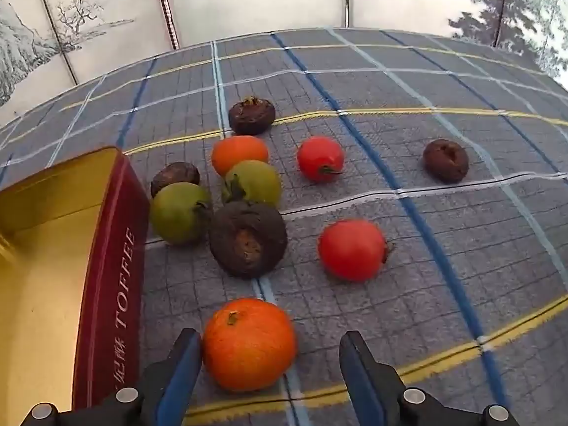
Is this statement true or false: the red tomato @ <351, 250> is not to the left of the dark brown fruit @ <249, 239>? Return JSON.
Answer: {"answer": "true"}
If I drag the dark brown fruit @ <249, 239> straight away from the red tomato @ <351, 250>, which way does it move in the image, right or left? Return JSON.
Answer: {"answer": "left"}
